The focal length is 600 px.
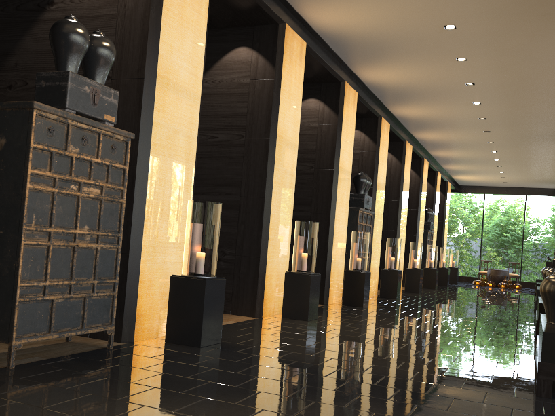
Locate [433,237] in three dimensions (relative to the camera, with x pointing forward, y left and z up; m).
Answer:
(21.48, -5.57, -1.05)

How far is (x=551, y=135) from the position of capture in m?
15.5

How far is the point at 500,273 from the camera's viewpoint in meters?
24.7

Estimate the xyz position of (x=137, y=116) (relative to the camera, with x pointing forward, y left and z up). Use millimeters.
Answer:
(5722, 1329, 867)

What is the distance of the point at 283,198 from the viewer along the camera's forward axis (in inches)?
348

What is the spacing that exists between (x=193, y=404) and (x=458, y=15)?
6.82 metres

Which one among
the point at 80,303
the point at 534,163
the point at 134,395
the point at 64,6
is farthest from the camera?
the point at 534,163

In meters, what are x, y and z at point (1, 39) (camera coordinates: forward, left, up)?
(6.52, 2.98, 1.82)

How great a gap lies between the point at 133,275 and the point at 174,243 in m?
0.70

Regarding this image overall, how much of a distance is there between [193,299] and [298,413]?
2257 mm

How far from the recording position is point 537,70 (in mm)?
10472

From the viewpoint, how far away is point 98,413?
3.36 m

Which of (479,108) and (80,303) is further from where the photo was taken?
(479,108)

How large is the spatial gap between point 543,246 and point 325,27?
28.1 metres

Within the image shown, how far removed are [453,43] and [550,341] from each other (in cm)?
604

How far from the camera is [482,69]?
1067 cm

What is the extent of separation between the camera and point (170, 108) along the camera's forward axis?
6.05 m

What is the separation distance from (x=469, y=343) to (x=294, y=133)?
3.90m

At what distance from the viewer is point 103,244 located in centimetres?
510

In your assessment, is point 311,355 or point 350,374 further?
point 311,355

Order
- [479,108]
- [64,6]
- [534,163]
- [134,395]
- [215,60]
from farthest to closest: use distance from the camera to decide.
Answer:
[534,163]
[479,108]
[215,60]
[64,6]
[134,395]

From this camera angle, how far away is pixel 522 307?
1442cm
